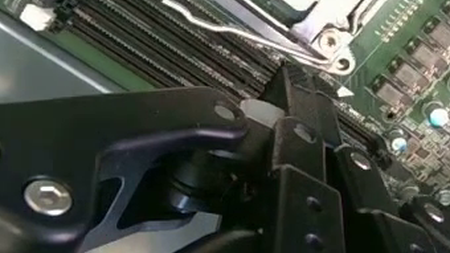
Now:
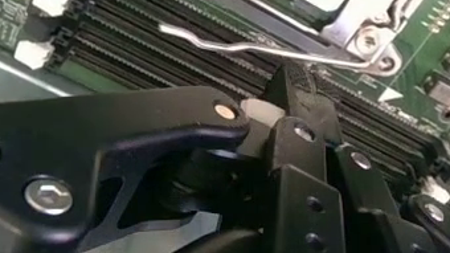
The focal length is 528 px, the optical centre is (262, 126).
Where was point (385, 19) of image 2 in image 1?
[345, 24]
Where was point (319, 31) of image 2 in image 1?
[289, 27]
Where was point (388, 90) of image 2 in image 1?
[342, 88]
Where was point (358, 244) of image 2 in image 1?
on the gripper
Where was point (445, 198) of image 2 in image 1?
hidden
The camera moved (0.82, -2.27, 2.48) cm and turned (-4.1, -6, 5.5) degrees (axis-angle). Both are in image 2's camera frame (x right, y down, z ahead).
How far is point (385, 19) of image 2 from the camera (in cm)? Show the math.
Match in image 1: (345, 24)
Lens distortion: small
Without the rotation = (345, 24) rotated by (4.1, 6, -5.5) degrees = (392, -29)
Disparity in y = -29 - 19 = -48 px
Pixels from centre = -29 - 126 = -155 px
Depth = (focal length * move down - pixels from centre * move ahead) / disparity = (528 * (-2.27) - (-155) * 2.48) / (-48) = (-1198.56 - (-384.4)) / (-48) = -814.16 / (-48) = 17.0 cm
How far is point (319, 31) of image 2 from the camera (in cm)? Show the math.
Match in image 1: (289, 27)
Lens distortion: small
Without the rotation = (289, 27) rotated by (4.1, 6, -5.5) degrees = (334, -19)
Disparity in y = -19 - 31 = -50 px
Pixels from centre = -19 - 126 = -145 px
Depth = (focal length * move down - pixels from centre * move ahead) / disparity = (528 * (-2.27) - (-145) * 2.48) / (-50) = (-1198.56 - (-359.6)) / (-50) = -838.96 / (-50) = 16.8 cm
